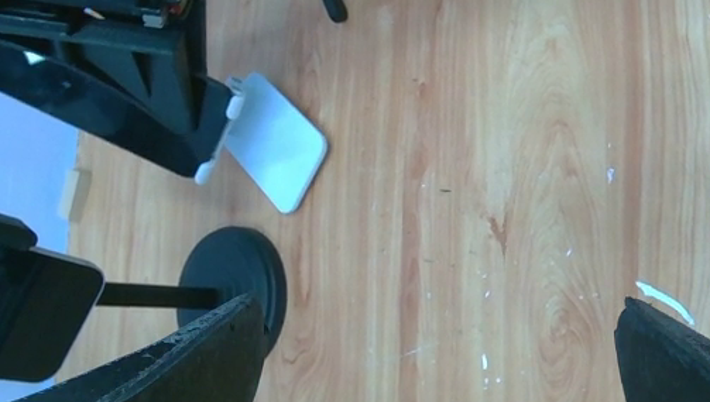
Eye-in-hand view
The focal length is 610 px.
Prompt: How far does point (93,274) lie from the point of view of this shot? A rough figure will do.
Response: Approximately 35 cm.

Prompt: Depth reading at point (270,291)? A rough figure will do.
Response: Approximately 44 cm.

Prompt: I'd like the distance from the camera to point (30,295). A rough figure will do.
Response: Approximately 33 cm.

